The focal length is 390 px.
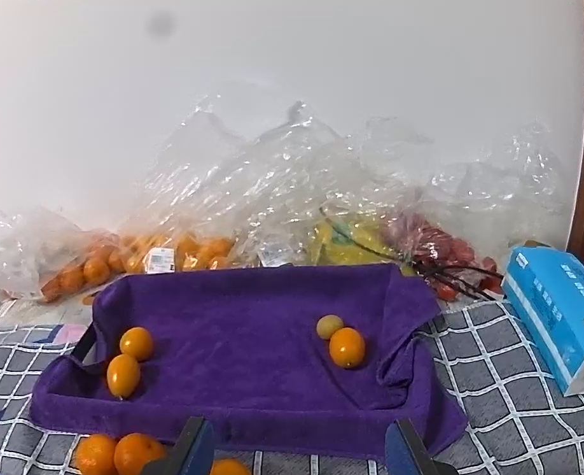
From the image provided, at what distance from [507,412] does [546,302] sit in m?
0.113

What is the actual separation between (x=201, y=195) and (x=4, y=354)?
0.333 metres

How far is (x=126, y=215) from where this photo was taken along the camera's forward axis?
0.594 metres

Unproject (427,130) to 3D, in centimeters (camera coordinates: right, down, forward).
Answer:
(18.5, -15.7, 51.5)

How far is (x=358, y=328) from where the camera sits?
1.235ft

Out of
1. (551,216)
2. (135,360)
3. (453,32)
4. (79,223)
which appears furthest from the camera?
(79,223)

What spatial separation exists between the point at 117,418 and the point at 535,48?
672mm

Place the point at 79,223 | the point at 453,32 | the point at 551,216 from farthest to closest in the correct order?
the point at 79,223, the point at 551,216, the point at 453,32

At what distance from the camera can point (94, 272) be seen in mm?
524

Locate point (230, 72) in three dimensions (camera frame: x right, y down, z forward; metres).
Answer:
(-0.082, -0.229, 0.502)

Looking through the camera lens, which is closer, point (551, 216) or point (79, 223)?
point (551, 216)

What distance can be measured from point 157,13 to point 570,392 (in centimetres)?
64.9

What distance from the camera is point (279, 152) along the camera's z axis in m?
0.502

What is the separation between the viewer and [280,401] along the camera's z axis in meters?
0.300

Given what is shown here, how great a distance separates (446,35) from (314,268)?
0.367m

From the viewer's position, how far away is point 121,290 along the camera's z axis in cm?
43.7

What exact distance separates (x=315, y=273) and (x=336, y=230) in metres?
0.065

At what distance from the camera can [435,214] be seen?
47.1cm

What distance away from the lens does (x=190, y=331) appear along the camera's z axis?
1.306 ft

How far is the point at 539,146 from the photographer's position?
426 mm

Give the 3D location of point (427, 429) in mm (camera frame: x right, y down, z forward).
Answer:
(97, 131, 239)

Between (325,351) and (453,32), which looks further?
(453,32)

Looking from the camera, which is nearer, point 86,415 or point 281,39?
point 86,415
